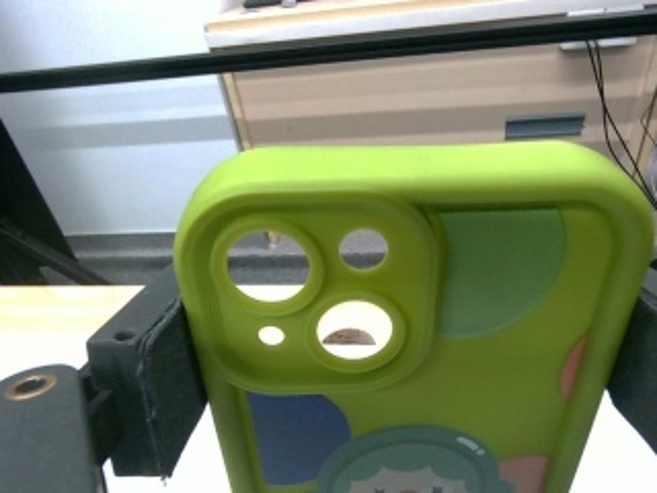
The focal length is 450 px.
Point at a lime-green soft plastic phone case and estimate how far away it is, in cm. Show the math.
Location: (512, 222)
Endpoints: (189, 317), (627, 317)
Size in pixels = 627 - 189 = 438 px
Real size: about 7.4 cm
Depth = focal length * real size / size in pixels = 450 * 7.4 / 438 = 7.6 cm
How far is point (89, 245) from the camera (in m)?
1.705
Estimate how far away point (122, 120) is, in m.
1.401
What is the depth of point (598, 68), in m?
1.134
